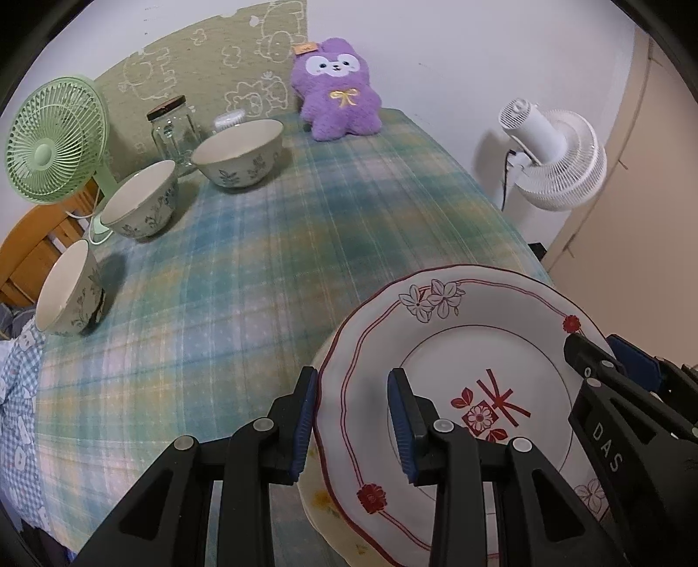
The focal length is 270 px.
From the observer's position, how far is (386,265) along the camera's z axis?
240 millimetres

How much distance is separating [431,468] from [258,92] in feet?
1.980

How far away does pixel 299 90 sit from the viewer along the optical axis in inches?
13.63

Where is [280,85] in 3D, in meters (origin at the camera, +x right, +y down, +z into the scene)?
(-0.141, -0.433, 0.384)

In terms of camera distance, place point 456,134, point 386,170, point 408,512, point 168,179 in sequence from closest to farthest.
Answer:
point 408,512 < point 168,179 < point 386,170 < point 456,134

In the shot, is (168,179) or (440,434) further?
(168,179)

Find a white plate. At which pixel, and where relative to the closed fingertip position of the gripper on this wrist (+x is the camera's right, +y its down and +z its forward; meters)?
(458, 349), offset (0.063, -0.008, 0.017)

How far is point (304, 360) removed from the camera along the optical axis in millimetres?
198

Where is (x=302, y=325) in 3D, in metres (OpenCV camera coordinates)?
(-0.040, 0.017, 0.213)

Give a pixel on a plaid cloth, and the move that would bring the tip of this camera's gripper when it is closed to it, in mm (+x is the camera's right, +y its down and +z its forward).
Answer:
[261,262], offset (-88, -76, 119)

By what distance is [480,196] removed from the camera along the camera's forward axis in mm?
296

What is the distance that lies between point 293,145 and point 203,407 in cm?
39.9

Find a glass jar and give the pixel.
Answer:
(172,129)

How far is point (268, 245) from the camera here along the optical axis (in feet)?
0.855

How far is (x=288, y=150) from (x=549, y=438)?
0.468m

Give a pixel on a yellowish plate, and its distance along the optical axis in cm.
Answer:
(322, 502), 11.0 cm

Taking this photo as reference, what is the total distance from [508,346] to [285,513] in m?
0.185

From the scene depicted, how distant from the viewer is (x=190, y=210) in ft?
1.008

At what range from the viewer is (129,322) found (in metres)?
0.220

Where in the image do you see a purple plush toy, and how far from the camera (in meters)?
(337,92), 0.326 meters

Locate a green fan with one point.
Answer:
(52, 144)

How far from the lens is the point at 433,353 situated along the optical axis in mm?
146

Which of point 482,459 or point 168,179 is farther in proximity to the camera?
point 168,179
